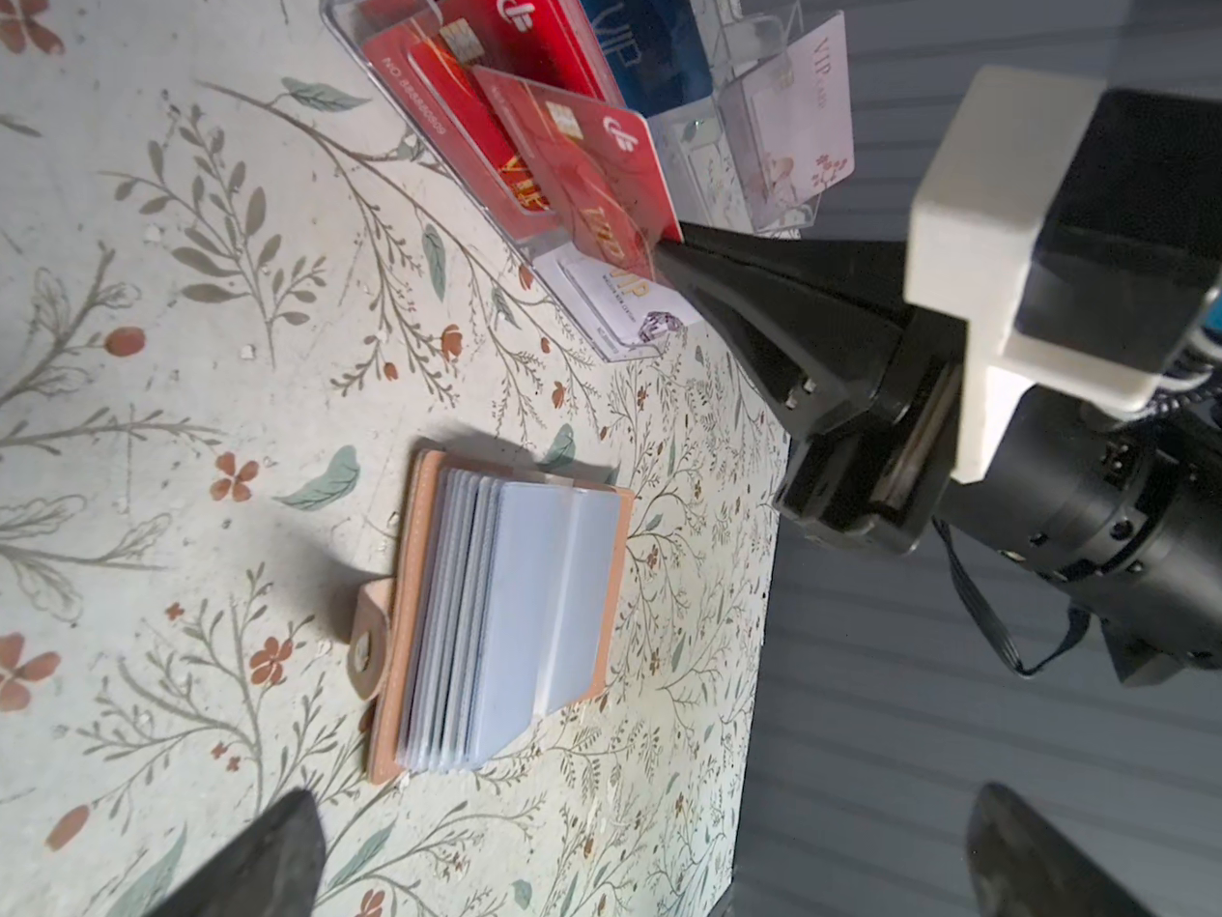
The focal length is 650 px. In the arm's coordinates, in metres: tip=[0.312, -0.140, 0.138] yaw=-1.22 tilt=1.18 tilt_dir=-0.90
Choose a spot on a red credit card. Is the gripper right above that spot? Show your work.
Red credit card: pixel (586, 172)
Where the gripper would land: (108, 661)
Gap right in the picture: about 0.111 m
Gap up in the picture: about 0.112 m
Picture right, in the arm's axes = (cos(yaw), sin(yaw)) = (cos(-1.22), sin(-1.22)) = (0.344, -0.939)
Picture up, in the arm's axes = (-sin(yaw), cos(yaw)) = (0.939, 0.344)
Move = gap right * picture right + gap up * picture up = 0.111 * (0.344, -0.939) + 0.112 * (0.939, 0.344) = (0.143, -0.066) m
Goal = tip + move = (0.312, -0.140) + (0.143, -0.066) = (0.455, -0.206) m
Distance to move = sqrt(0.143^2 + (-0.066)^2) = 0.157 m
Lined up (within 0.02 m)? 0.157 >= 0.02, so no
